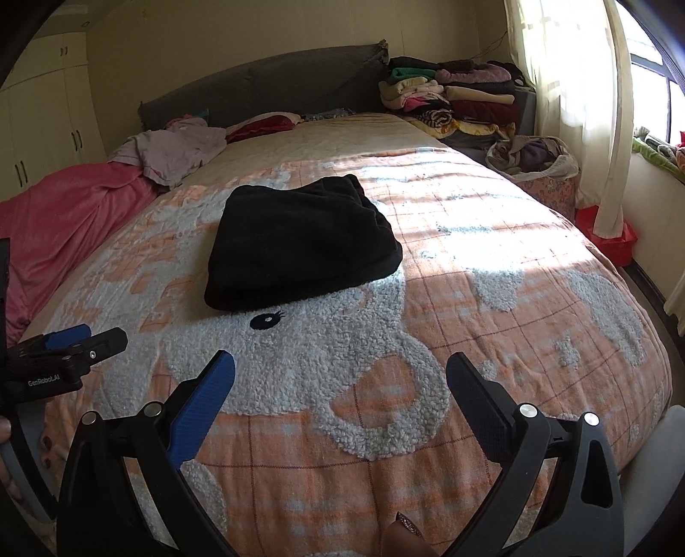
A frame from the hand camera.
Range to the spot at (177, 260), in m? Roughly 0.352 meters.
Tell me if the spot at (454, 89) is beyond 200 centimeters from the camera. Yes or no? No.
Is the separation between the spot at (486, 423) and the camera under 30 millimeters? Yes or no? No.
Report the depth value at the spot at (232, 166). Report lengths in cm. Maybe 81.7 centimeters.
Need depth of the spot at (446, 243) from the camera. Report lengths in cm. The depth is 29.5 centimeters.
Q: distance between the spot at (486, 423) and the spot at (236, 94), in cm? About 228.2 centimeters, straight-line.
